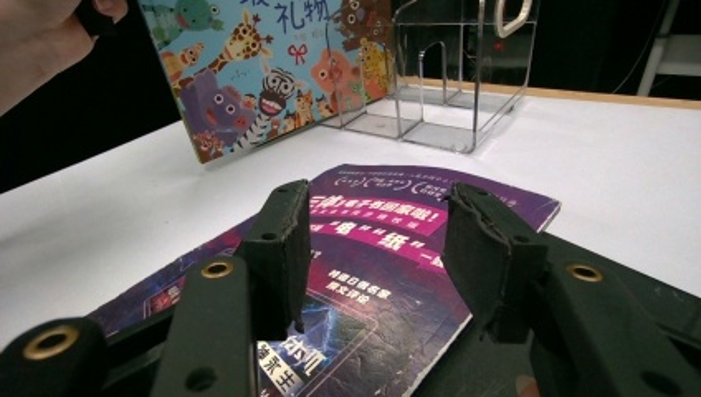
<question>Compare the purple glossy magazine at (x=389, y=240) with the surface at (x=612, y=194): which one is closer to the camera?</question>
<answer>The purple glossy magazine at (x=389, y=240), it seems.</answer>
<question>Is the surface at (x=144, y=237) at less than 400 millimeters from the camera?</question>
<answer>Yes.</answer>
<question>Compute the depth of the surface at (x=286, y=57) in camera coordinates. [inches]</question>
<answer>15.6 inches from the camera.</answer>
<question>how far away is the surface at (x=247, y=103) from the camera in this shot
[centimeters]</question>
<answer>It's 38.7 centimeters away.</answer>
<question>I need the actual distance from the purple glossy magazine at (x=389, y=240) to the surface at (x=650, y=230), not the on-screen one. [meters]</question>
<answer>About 0.175 meters apart.</answer>
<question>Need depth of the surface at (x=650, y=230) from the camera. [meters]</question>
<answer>The depth is 0.226 meters.</answer>
